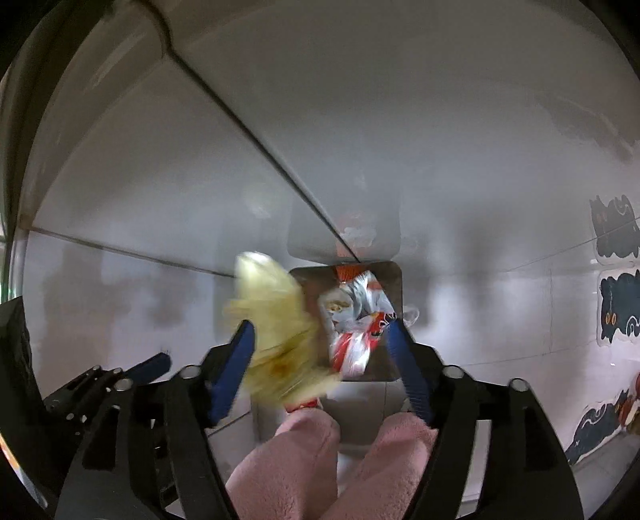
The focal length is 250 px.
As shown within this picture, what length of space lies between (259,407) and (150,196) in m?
0.851

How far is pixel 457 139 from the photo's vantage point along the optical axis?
0.280 ft

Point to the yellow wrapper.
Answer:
(276, 327)

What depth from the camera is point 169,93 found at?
60 mm

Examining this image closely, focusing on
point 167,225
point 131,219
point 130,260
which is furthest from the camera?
point 130,260

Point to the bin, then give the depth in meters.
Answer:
[395, 275], 0.378 meters

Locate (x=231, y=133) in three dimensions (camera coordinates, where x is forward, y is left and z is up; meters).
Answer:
(0.091, 0.037, 0.056)

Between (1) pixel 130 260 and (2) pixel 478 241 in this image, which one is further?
(1) pixel 130 260

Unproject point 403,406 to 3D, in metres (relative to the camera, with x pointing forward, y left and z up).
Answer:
(0.594, -0.244, -0.414)

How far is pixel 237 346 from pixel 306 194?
0.336ft

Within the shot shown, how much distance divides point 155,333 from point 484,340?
0.853 metres

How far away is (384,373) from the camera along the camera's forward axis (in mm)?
358

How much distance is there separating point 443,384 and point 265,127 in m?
0.119

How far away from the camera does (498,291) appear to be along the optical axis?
600 mm

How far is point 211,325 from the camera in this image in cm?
57.1

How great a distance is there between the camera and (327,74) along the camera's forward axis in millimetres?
61

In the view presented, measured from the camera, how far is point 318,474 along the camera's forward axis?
0.359m

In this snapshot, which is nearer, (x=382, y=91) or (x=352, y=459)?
(x=382, y=91)

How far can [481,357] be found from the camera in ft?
1.929
